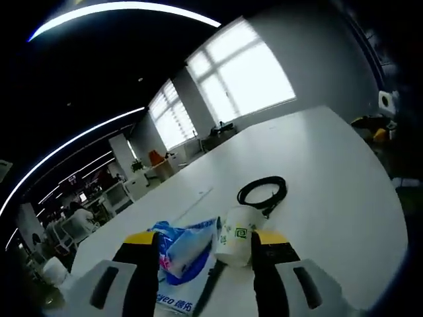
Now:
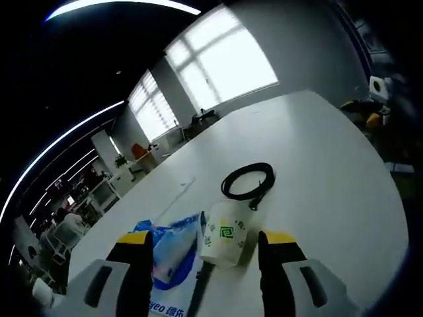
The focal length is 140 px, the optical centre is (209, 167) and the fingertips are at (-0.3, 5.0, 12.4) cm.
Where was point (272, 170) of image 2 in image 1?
[285, 183]
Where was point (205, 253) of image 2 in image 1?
[220, 250]
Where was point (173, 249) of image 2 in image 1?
[189, 247]
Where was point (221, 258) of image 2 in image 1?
[235, 256]
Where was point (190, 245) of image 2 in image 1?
[205, 246]
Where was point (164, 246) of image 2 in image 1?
[182, 243]
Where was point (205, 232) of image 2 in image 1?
[221, 233]
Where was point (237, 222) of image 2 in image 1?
[250, 225]
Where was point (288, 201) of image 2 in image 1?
[297, 211]
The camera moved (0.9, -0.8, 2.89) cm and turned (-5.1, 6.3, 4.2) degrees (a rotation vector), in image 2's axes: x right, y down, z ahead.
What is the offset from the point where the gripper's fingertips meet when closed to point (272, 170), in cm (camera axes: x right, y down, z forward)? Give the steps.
In image 1: (285, 183)
Lens distortion: too large to triangulate
Depth by eye ≈ 29.7 cm
Right of the camera ≈ 14.4 cm
Down from the camera ≈ 0.8 cm
From the fingertips = (right, down, depth) − fingertips = (14.4, 0.8, 29.7) − (-0.3, 5.0, 12.4) = (14.7, -4.2, 17.3) cm
If I closed now, would that point be between the fingertips? no
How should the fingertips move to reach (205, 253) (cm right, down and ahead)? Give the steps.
In image 1: (220, 250)
Lens distortion: large, but it mostly cancels out here
With the camera's turn undone = (220, 250) rotated by (5.1, -6.3, -4.2) degrees = (210, 233)
Shift in y = 233 − 253 = -20 px
Pixels from centre = 233 − 167 = 66 px
Depth = (focal length × move down − pixels from centre × move ahead) ÷ shift = (140 × (-0.8) − 66 × 2.89) ÷ (-20) = (-112 − 190.74) ÷ (-20) = -302.74 ÷ (-20) = 15.1 cm
Right of the camera ≈ -0.5 cm
Down from the camera ≈ 10.7 cm
From the fingertips = (right, down, depth) − fingertips = (-0.5, 10.7, 15.1) − (-0.3, 5.0, 12.4) = (-0.2, 5.7, 2.7) cm
If I closed now, would that point be between the fingertips? no
